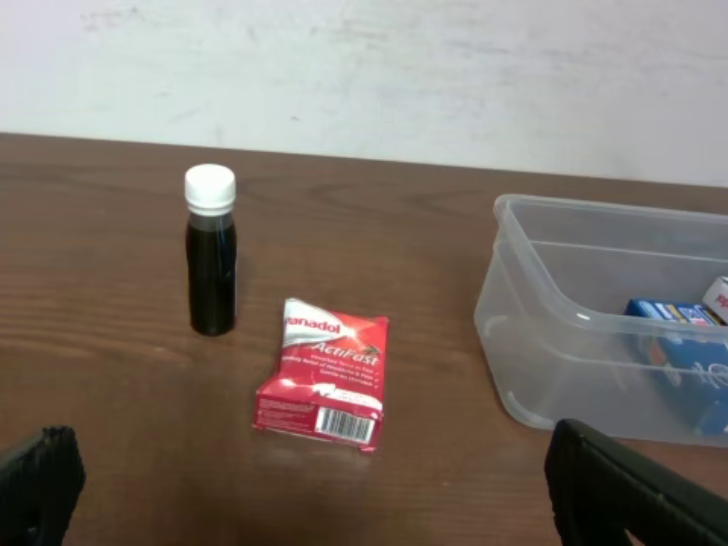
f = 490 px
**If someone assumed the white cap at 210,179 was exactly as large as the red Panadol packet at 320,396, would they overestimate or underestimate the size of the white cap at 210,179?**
Overestimate.

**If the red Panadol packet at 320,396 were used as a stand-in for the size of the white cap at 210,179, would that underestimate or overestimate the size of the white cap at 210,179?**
Overestimate.

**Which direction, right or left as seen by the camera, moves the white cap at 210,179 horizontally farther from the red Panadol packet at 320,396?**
Left.

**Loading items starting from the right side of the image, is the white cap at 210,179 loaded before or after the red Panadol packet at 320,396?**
After.

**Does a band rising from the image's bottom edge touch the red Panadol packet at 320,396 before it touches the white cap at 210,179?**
Yes.

